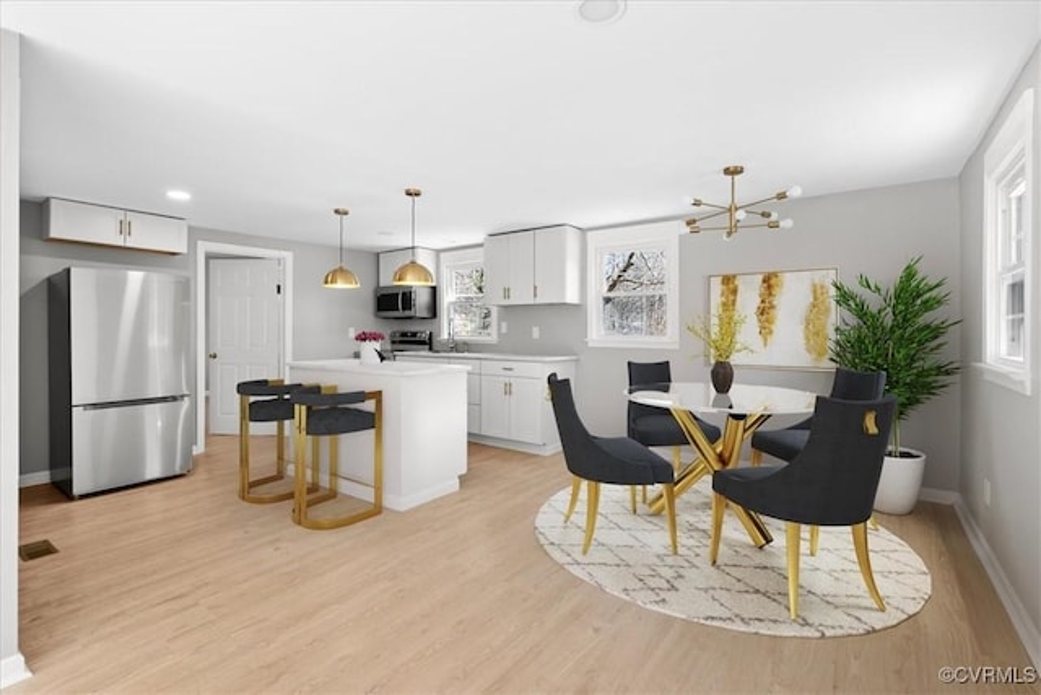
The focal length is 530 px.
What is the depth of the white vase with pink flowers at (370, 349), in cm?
424.2
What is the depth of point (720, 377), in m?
3.174
